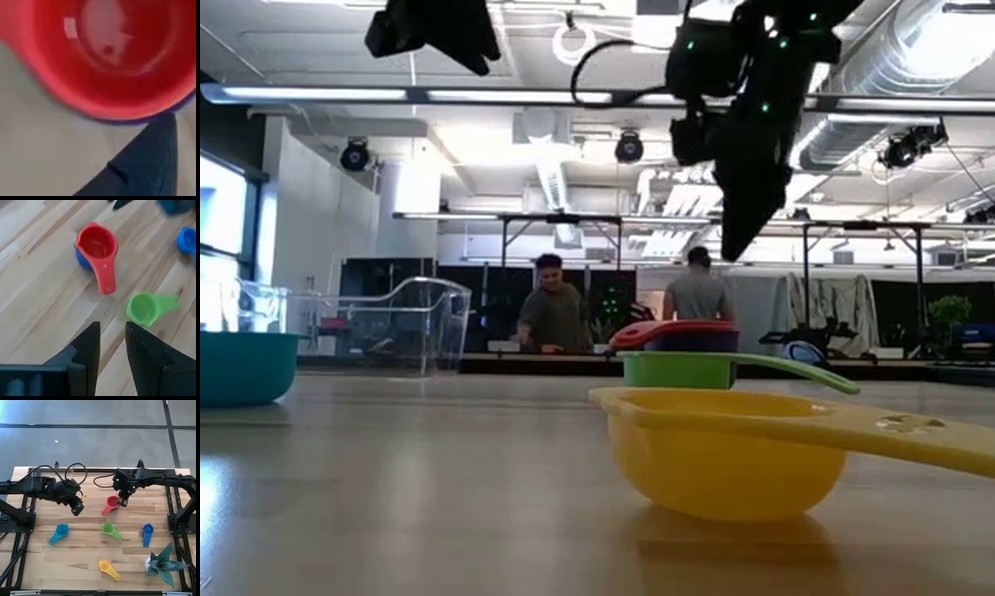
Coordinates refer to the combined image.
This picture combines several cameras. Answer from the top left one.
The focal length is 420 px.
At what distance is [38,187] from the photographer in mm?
245

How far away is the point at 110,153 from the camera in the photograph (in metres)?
0.237

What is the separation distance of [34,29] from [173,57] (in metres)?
0.065

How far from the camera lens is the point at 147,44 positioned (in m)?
0.207

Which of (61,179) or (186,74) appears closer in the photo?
(186,74)

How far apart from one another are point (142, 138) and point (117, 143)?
0.149 metres

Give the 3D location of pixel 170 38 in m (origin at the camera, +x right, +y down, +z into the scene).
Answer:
(0.036, -0.029, 0.201)

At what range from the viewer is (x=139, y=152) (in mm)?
81

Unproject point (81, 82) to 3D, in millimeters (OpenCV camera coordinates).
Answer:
(-6, -7, 185)

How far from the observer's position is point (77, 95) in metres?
0.173

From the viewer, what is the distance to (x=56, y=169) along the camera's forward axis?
9.55 inches

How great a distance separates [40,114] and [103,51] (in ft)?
0.177

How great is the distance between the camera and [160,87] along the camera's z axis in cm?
17.9

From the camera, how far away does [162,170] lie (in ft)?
0.240

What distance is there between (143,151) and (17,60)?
0.165m
